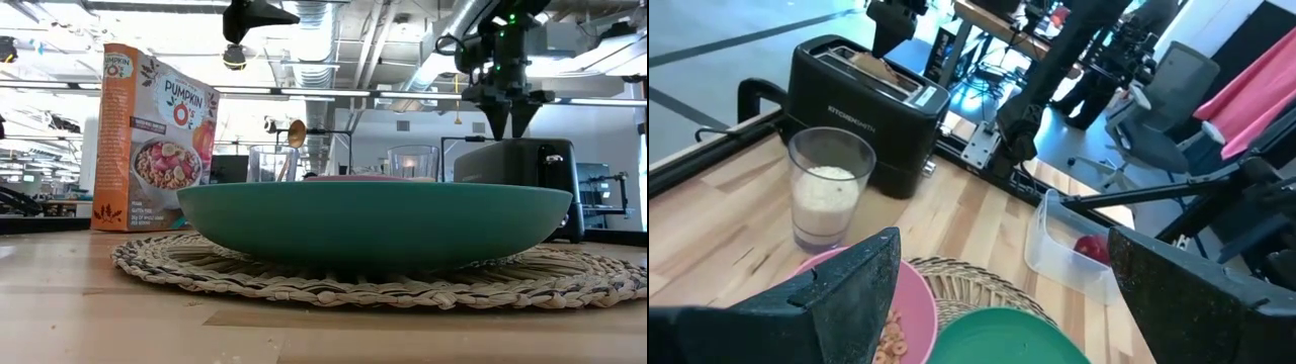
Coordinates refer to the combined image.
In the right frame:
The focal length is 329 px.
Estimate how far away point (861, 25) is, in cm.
300.2
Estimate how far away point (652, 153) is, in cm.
127.6
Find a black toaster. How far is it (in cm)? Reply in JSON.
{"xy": [868, 106], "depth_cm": 44.6}
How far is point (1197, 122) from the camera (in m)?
3.886
